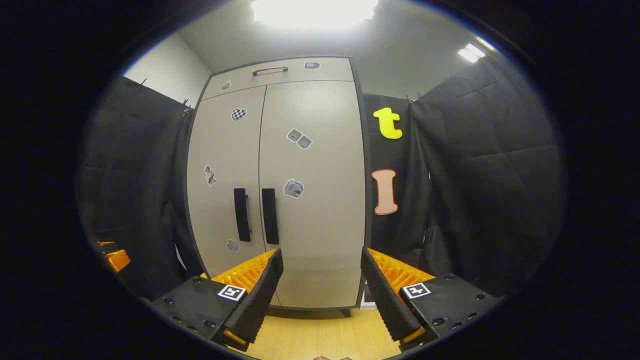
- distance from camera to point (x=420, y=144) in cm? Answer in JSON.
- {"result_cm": 94.9}
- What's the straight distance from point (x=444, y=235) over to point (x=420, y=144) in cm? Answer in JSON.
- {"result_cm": 72.7}
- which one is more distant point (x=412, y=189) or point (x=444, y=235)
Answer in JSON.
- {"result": "point (x=412, y=189)"}
